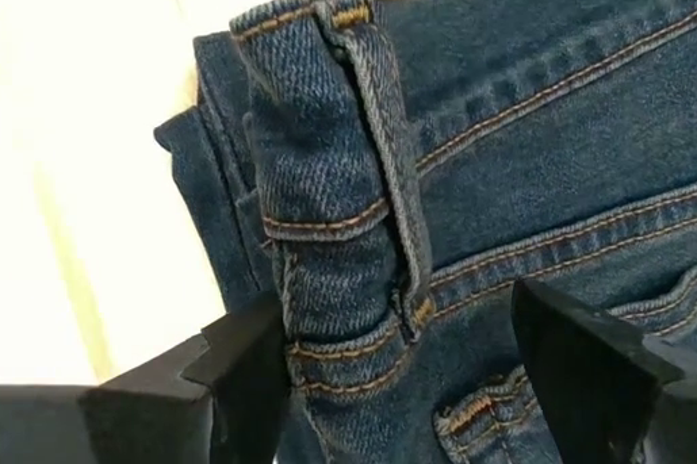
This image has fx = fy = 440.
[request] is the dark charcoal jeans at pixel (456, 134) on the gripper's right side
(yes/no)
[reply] Yes
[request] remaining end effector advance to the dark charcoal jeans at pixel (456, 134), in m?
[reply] 0.016 m
